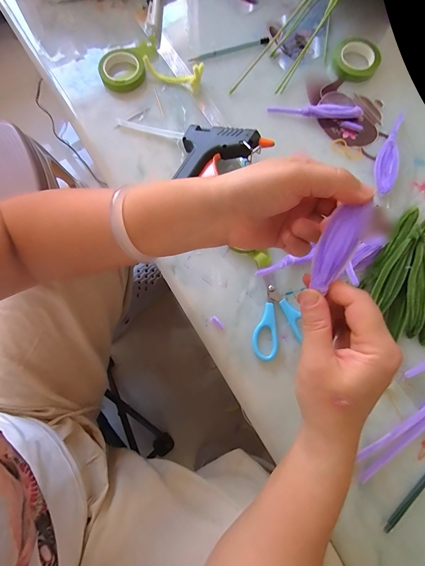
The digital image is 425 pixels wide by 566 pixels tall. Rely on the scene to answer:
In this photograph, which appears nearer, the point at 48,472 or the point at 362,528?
the point at 362,528

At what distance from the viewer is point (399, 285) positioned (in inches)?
12.75

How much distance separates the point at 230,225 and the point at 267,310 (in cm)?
14.6

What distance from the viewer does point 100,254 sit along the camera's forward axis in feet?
0.812

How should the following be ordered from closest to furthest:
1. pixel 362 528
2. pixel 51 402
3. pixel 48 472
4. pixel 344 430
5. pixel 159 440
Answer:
1. pixel 344 430
2. pixel 362 528
3. pixel 48 472
4. pixel 51 402
5. pixel 159 440

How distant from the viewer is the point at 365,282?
0.334 m

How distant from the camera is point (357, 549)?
0.281m

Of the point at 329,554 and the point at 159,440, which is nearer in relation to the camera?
the point at 329,554

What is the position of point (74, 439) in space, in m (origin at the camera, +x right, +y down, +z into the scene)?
(-0.200, 0.226, 0.400)

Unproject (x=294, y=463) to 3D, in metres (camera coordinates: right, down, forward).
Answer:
(0.061, 0.134, 0.205)

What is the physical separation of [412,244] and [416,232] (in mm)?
19

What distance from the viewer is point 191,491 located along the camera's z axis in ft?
1.154

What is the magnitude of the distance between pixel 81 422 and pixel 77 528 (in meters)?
0.125

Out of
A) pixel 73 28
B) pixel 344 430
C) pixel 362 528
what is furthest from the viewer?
pixel 73 28

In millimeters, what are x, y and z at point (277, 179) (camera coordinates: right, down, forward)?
(43, -69, 184)

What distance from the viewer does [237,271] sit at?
1.117 ft

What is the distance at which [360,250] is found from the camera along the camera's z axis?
0.327 m

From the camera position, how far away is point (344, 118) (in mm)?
393

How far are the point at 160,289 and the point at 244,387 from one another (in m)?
0.464

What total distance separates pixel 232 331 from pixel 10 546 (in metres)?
0.240

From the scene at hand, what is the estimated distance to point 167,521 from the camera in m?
0.325

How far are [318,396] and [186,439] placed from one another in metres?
0.632

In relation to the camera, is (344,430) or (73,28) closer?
(344,430)
